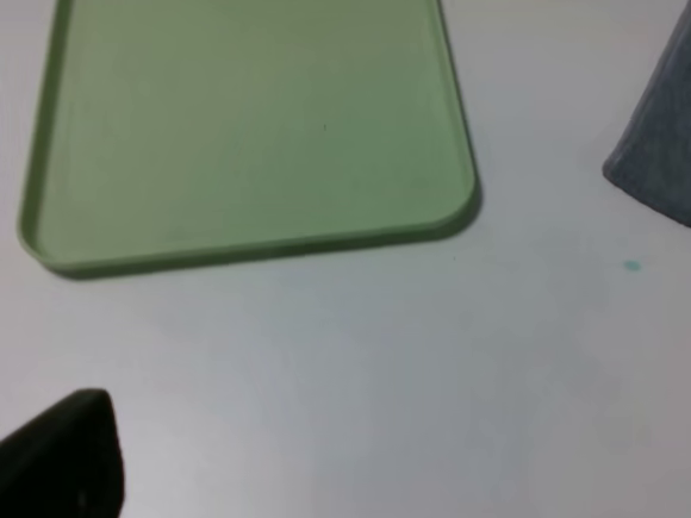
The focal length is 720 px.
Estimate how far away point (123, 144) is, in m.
0.419
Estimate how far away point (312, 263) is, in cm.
38.2
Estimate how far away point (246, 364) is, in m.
0.356
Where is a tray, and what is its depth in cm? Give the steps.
Location: (236, 112)
Edge pixels: (37, 121), (464, 121)
Apparent size = 464 − 37 = 427 px
Physical size ≈ 24.6 cm
Depth = focal length × physical size ÷ apparent size = 720 × 24.6 ÷ 427 = 41.5 cm
